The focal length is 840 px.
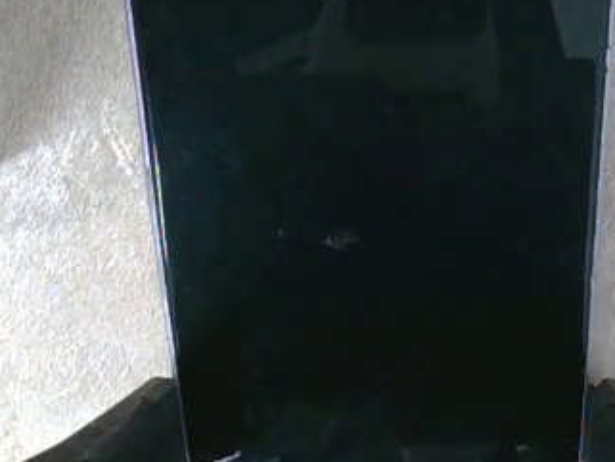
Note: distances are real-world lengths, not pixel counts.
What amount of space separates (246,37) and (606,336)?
0.08 m

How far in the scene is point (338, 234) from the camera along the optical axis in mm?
136

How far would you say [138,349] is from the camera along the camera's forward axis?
0.512 ft

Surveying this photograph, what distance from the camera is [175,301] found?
142 mm

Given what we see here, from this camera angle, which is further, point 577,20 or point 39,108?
point 39,108

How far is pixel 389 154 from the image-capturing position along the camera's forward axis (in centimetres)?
13.2

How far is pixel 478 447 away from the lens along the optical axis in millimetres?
143

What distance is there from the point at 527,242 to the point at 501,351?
19 millimetres

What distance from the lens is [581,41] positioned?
12.5 cm

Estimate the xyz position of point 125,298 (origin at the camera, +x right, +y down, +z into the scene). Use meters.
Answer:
(-0.032, 0.012, 0.153)

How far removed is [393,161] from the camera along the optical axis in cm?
13.2

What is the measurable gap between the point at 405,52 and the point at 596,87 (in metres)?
0.03

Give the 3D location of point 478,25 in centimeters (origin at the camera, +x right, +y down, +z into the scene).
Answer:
(2.6, -3.0, 12.6)

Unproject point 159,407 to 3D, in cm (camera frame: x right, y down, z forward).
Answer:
(-2.3, 2.8, 13.1)

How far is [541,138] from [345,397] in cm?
5.4

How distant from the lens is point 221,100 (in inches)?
5.21

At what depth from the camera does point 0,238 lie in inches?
6.04

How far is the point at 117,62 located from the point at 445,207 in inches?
2.27
